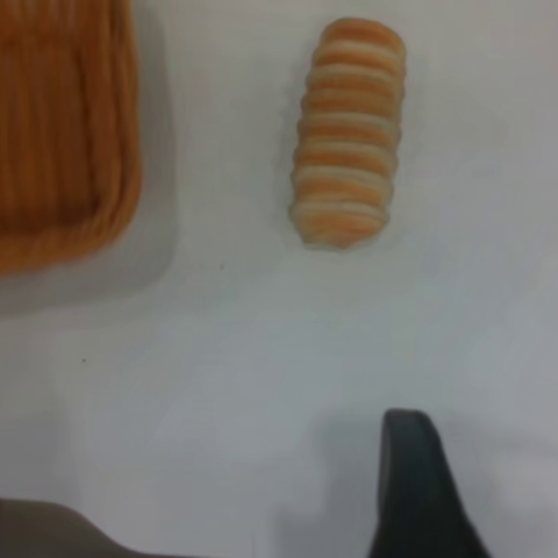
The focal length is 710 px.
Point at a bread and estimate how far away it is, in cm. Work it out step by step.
Position in the image: (349, 127)
Edges: (298, 126), (399, 140)
Size in pixels = sqrt((399 - 298)^2 + (140 - 126)^2) = 102 px
Physical size ≈ 6.2 cm
Depth = focal length * physical size / size in pixels = 710 * 6.2 / 102 = 43.2 cm
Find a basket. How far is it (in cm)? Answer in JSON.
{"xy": [18, 157], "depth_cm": 45.6}
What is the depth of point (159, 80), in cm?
47.6
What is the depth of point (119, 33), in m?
0.411
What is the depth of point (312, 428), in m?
0.428
